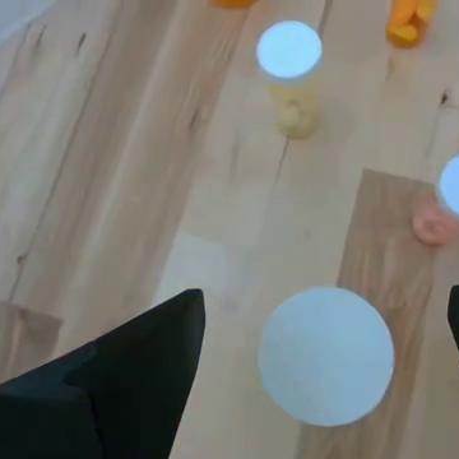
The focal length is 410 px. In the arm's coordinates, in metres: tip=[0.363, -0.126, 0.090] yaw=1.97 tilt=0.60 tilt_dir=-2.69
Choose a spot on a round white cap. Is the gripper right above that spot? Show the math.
Round white cap: at (327, 344)
Going straight down, the gripper lands at: (321, 313)
Error right in the image ≈ 0.002 m
Error up in the image ≈ -0.011 m
Image right, in the arm's axes = (cos(yaw), sin(yaw)) = (cos(1.97), sin(1.97)) = (-0.389, 0.921)
Image up, in the arm's axes = (-sin(yaw), cos(yaw)) = (-0.921, -0.389)
Move = error right × image right + error up × image up = 0.002 × (-0.389, 0.921) + (-0.011) × (-0.921, -0.389) = (0.009, 0.006) m
Goal = tip + move = (0.363, -0.126) + (0.009, 0.006) = (0.372, -0.120) m
Distance to move = √(0.009² + 0.006²) = 0.011 m
Lined up (within 0.02 m)? 0.011 < 0.02, so yes
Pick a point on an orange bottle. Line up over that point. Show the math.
Orange bottle: at (403, 38)
Going straight down, the gripper lands at: (321, 313)
Error right in the image ≈ 0.051 m
Error up in the image ≈ 0.152 m
Image right, in the arm's axes = (cos(yaw), sin(yaw)) = (cos(1.97), sin(1.97)) = (-0.389, 0.921)
Image up, in the arm's axes = (-sin(yaw), cos(yaw)) = (-0.921, -0.389)
Move = error right × image right + error up × image up = 0.051 × (-0.389, 0.921) + 0.152 × (-0.921, -0.389) = (-0.160, -0.012) m
Goal = tip + move = (0.363, -0.126) + (-0.160, -0.012) = (0.203, -0.138) m
Distance to move = √((-0.160)² + (-0.012)²) = 0.160 m
Lined up before moving (within 0.02 m)? 0.160 ≥ 0.02, so no
